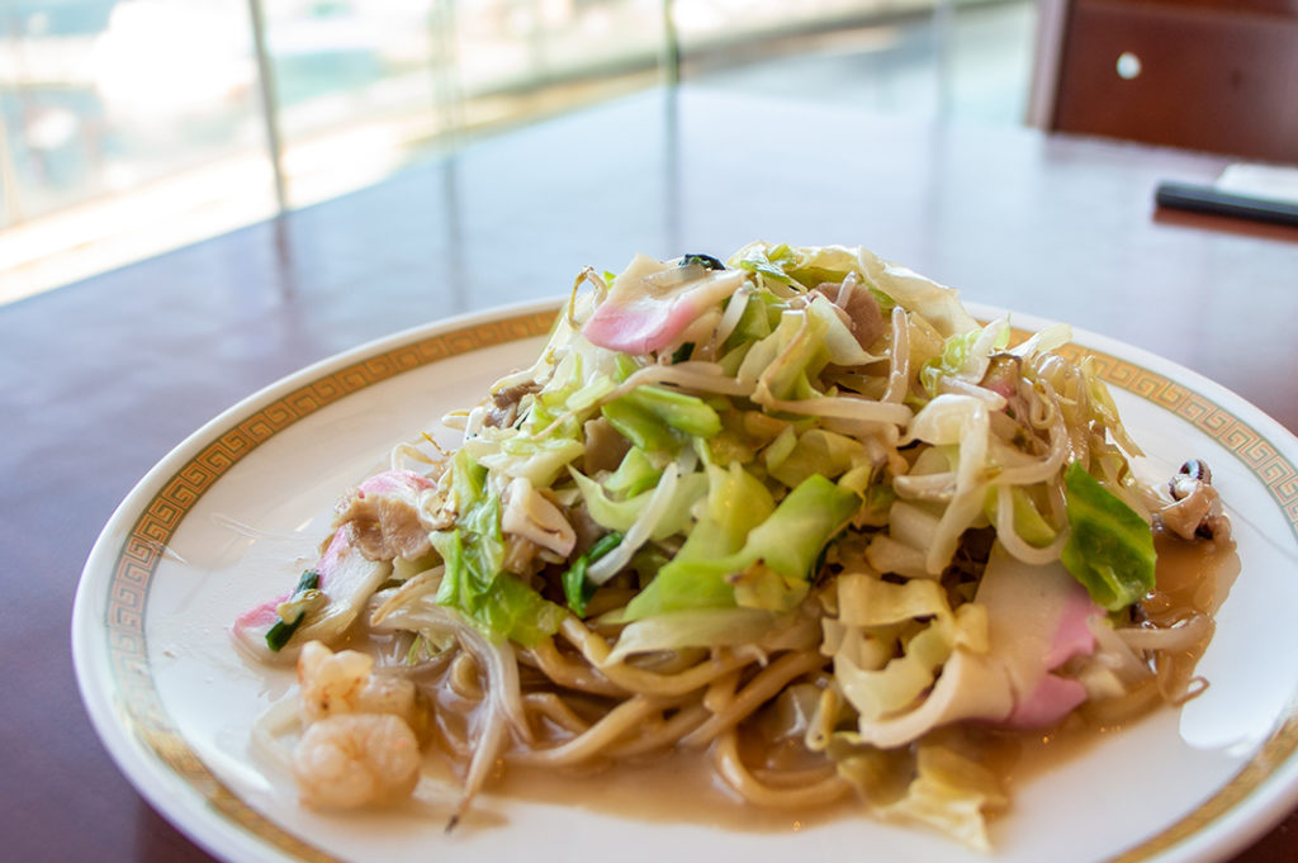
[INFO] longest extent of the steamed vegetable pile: 20 cm
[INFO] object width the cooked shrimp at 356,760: 2 cm
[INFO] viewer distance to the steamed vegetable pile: 35 cm
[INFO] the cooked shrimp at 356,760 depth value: 33 cm
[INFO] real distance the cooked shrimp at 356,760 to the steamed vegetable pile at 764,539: 9 cm
